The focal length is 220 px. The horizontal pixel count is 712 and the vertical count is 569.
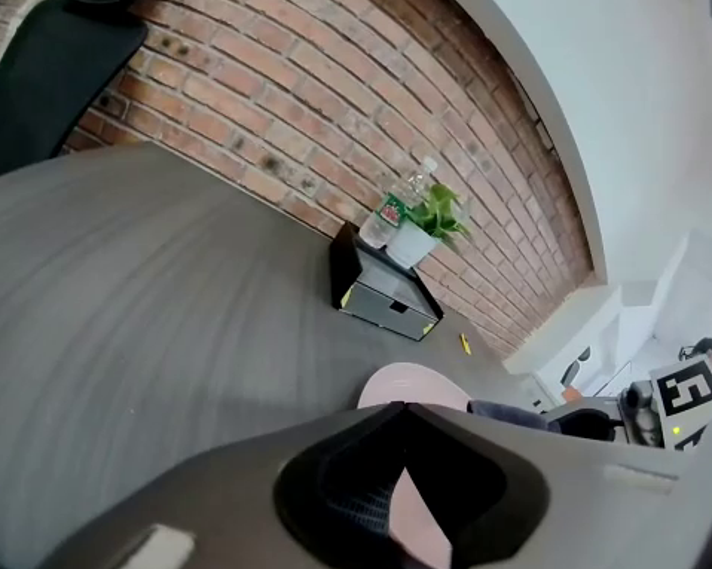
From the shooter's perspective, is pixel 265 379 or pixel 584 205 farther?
pixel 584 205

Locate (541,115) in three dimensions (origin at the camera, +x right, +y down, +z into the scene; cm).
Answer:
(49.5, -50.1, 41.3)

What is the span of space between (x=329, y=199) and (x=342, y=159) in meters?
0.102

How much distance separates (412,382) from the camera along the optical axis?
28.2cm

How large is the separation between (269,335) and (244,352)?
4.0 cm

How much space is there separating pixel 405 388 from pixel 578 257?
1234 millimetres

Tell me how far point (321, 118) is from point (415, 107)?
22.2cm

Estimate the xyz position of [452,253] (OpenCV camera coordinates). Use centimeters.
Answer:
(31.6, -10.7, 69.1)

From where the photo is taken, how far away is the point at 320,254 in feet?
1.613

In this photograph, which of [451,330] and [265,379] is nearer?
[265,379]

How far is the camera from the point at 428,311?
0.419 m

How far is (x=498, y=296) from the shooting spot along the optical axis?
844 mm

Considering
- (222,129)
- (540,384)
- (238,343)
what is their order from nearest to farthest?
1. (238,343)
2. (222,129)
3. (540,384)

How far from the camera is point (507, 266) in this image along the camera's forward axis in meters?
0.760

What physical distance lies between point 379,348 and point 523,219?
730mm

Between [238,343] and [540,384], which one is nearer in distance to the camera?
[238,343]

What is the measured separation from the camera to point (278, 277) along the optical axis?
335 millimetres

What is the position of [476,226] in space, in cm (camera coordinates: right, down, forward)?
(38.4, -19.5, 64.9)

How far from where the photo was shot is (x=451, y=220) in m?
0.468

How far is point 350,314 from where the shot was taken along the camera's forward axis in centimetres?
36.8

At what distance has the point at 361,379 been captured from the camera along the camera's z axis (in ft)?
0.863

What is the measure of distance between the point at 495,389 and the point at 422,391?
32.7 centimetres

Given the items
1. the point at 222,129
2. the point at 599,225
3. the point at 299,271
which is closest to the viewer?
the point at 299,271
